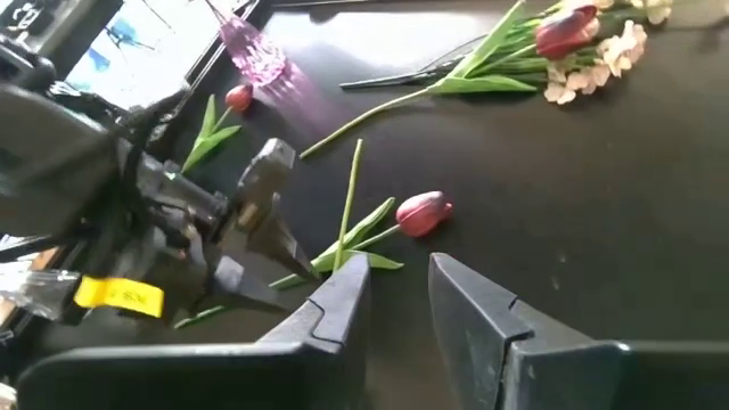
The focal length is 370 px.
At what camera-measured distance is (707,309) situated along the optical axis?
8.72 inches

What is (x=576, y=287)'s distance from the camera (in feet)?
0.85

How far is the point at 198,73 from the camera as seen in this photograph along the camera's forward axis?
0.69 meters

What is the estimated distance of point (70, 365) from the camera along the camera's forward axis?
34 mm

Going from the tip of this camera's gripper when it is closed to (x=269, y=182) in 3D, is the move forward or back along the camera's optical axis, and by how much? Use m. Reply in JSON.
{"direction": "forward", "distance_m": 0.138}

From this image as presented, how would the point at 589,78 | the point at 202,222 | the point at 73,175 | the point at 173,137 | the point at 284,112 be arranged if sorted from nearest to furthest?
the point at 73,175 → the point at 202,222 → the point at 589,78 → the point at 284,112 → the point at 173,137

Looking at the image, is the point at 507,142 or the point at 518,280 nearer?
the point at 518,280

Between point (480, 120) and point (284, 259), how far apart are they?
22.6cm

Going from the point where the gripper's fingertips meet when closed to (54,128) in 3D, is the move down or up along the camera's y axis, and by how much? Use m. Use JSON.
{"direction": "up", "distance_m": 0.056}

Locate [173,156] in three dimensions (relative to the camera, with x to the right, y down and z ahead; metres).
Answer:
(-0.329, -0.081, 0.612)

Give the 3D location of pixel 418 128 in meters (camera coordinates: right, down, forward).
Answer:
(0.050, -0.082, 0.393)

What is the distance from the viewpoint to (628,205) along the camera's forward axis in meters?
0.27

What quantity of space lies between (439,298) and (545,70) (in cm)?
32.8

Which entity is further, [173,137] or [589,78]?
[173,137]

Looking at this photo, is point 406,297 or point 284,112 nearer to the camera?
point 406,297

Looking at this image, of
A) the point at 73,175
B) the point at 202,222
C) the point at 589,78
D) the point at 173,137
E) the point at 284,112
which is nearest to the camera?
the point at 73,175

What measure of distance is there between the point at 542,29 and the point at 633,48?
0.242 feet

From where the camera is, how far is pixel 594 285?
0.25 meters

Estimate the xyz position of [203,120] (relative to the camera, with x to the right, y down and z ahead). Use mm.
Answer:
(-283, -144, 620)

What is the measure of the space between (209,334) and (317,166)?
0.22 m

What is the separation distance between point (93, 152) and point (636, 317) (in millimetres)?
333

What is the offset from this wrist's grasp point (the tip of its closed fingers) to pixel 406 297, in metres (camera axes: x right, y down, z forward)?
(0.019, 0.060, 0.205)

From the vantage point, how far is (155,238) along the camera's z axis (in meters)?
0.23

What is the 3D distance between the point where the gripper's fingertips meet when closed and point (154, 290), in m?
0.19

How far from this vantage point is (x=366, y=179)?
0.40 meters

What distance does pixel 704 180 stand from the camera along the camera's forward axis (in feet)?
0.83

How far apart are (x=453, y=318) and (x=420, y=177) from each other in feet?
0.94
